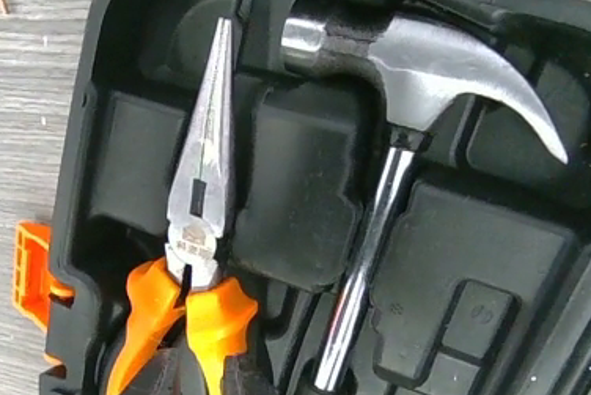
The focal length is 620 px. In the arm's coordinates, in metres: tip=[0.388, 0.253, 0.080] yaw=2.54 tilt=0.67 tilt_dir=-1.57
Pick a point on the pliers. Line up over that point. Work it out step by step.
Pliers: pixel (183, 284)
Spot straight below the gripper: (268, 298)
Gap right in the picture ≈ -0.022 m
Gap up in the picture ≈ 0.007 m
Picture right, in the arm's axes = (cos(yaw), sin(yaw)) = (cos(2.54), sin(2.54)) = (-0.824, 0.566)
Picture up, in the arm's axes = (-sin(yaw), cos(yaw)) = (-0.566, -0.824)
Move = gap right · picture right + gap up · picture up = -0.022 · (-0.824, 0.566) + 0.007 · (-0.566, -0.824) = (0.014, -0.018) m
Target = tip + move = (0.388, 0.253) + (0.014, -0.018) = (0.402, 0.235) m
Length of the move = √(0.014² + (-0.018)²) = 0.023 m
Lined up before moving (within 0.02 m)? 0.023 ≥ 0.02, so no
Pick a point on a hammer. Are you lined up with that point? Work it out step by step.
Hammer: pixel (417, 62)
Spot straight below the gripper: (268, 298)
Gap right in the picture ≈ 0.039 m
Gap up in the picture ≈ 0.069 m
Picture right, in the arm's axes = (cos(yaw), sin(yaw)) = (cos(2.54), sin(2.54)) = (-0.824, 0.566)
Picture up, in the arm's axes = (-sin(yaw), cos(yaw)) = (-0.566, -0.824)
Move = gap right · picture right + gap up · picture up = 0.039 · (-0.824, 0.566) + 0.069 · (-0.566, -0.824) = (-0.071, -0.035) m
Target = tip + move = (0.388, 0.253) + (-0.071, -0.035) = (0.317, 0.218) m
Length of the move = √((-0.071)² + (-0.035)²) = 0.079 m
Lined up (within 0.02 m)? 0.079 ≥ 0.02, so no
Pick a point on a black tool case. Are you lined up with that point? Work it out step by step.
Black tool case: pixel (522, 260)
Spot straight below the gripper: (268, 298)
Gap right in the picture ≈ 0.068 m
Gap up in the picture ≈ 0.025 m
Picture right, in the arm's axes = (cos(yaw), sin(yaw)) = (cos(2.54), sin(2.54)) = (-0.824, 0.566)
Picture up, in the arm's axes = (-sin(yaw), cos(yaw)) = (-0.566, -0.824)
Move = gap right · picture right + gap up · picture up = 0.068 · (-0.824, 0.566) + 0.025 · (-0.566, -0.824) = (-0.070, 0.018) m
Target = tip + move = (0.388, 0.253) + (-0.070, 0.018) = (0.318, 0.271) m
Length of the move = √((-0.070)² + 0.018²) = 0.072 m
Lined up (within 0.02 m)? 0.072 ≥ 0.02, so no
